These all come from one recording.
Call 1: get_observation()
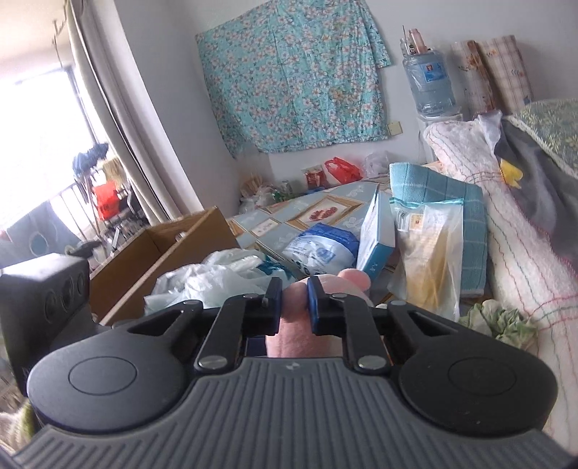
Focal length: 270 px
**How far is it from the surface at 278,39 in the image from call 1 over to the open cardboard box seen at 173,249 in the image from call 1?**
1.99 m

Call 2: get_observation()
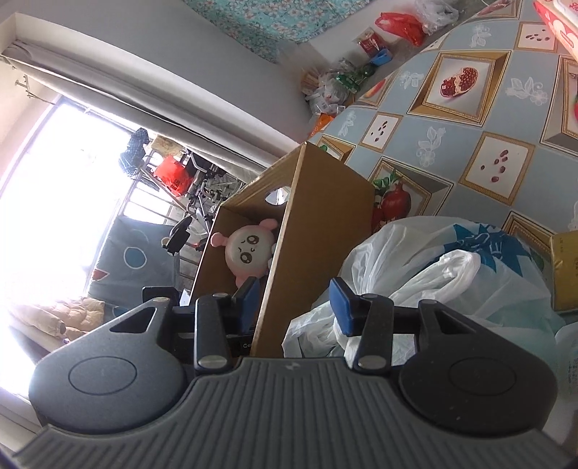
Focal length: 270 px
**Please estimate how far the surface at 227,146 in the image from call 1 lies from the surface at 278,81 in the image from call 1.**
0.73 m

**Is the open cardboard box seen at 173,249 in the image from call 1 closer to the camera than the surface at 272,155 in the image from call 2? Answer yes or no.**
yes

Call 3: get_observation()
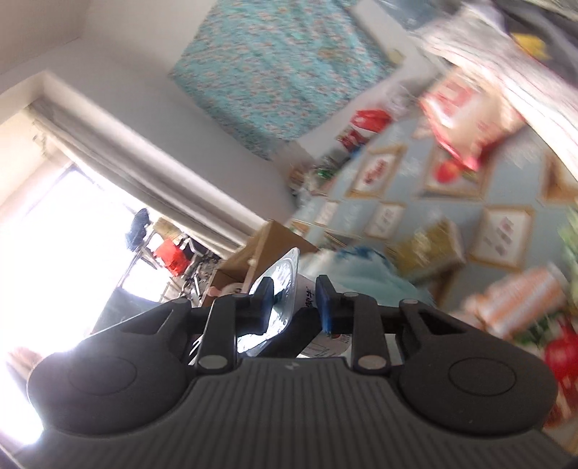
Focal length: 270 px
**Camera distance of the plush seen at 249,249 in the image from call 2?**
0.49 m

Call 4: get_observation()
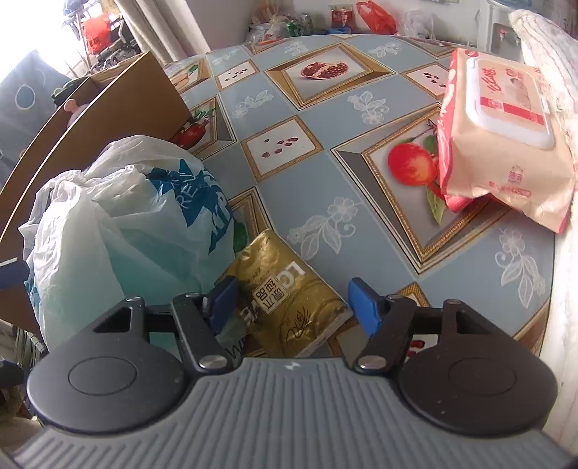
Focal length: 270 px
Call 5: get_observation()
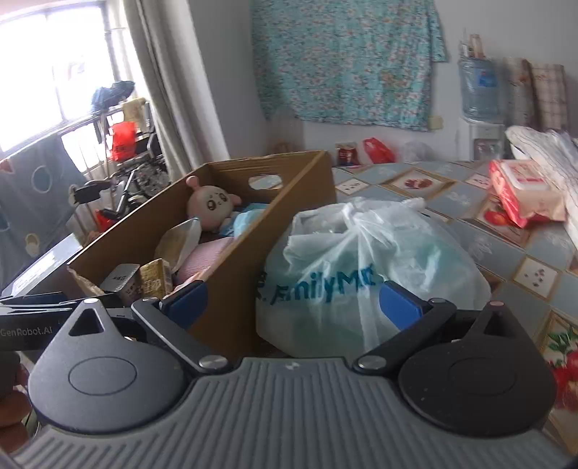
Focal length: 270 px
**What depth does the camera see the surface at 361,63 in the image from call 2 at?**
1.64 m

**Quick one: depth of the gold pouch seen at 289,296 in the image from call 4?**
0.14 m

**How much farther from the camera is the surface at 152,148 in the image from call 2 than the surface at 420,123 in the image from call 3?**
2.09 m

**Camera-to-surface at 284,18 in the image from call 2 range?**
1.49 m

